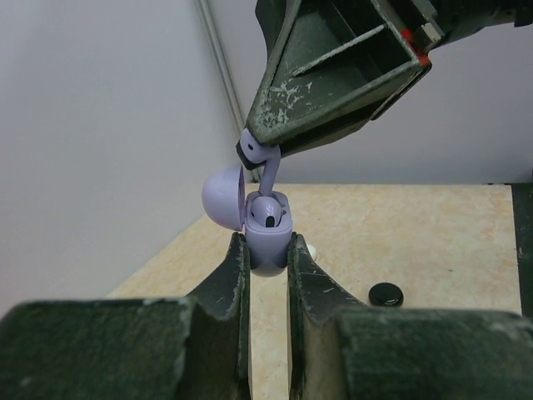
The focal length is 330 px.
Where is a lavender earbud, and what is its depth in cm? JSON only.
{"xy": [265, 217], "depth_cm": 13.2}
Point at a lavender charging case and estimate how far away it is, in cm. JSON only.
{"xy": [226, 207], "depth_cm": 12.9}
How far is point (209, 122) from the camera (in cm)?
91.5
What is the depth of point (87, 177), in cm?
64.1
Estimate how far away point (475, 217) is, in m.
0.60
